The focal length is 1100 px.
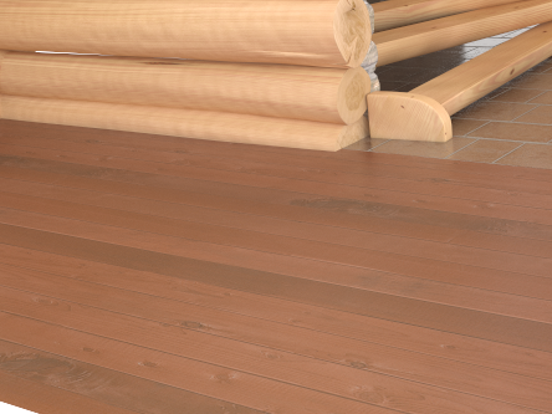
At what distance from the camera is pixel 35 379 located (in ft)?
13.4

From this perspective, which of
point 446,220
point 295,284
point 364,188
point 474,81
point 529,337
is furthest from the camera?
point 474,81

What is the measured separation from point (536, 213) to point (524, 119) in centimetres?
173

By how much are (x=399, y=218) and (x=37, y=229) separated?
187 cm

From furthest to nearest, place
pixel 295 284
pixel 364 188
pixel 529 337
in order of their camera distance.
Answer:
pixel 364 188, pixel 295 284, pixel 529 337

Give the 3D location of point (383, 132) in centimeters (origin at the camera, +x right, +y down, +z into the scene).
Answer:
(65, -45, 665)

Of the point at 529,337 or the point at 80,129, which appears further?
the point at 80,129

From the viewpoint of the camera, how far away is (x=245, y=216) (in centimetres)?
556

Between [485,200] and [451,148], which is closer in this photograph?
[485,200]

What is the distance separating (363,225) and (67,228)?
1551 millimetres

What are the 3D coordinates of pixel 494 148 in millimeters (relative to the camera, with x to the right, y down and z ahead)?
(1240, -333, 6209)

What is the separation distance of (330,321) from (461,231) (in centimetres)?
105

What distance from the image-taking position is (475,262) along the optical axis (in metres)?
4.63

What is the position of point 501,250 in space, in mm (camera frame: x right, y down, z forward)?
(979, 189, 4724)

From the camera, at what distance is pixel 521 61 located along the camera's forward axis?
7506 millimetres

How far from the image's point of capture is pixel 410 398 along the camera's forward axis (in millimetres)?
3588

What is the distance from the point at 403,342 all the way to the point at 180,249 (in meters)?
1.55

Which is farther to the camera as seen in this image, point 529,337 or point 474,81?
point 474,81

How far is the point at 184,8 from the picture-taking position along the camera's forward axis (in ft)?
22.9

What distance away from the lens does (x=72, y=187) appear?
642 cm

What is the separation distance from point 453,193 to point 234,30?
6.29 ft

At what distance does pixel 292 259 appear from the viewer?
4.92 m

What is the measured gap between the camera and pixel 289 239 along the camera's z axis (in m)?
5.17
